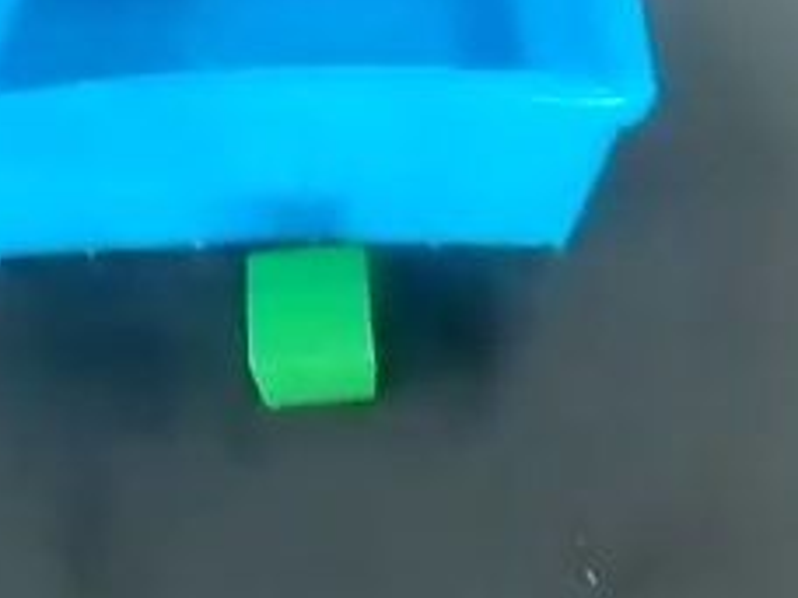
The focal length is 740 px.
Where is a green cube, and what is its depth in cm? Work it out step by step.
Location: (306, 292)
Endpoints: (303, 251), (316, 404)
Size in pixels = √((316 − 303)² + (404 − 251)²) = 154 px
Physical size ≈ 3.8 cm
Depth = focal length × physical size ÷ size in pixels = 740 × 3.8 ÷ 154 = 18.3 cm
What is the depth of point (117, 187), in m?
0.165
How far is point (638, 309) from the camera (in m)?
0.212
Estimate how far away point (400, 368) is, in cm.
19.5
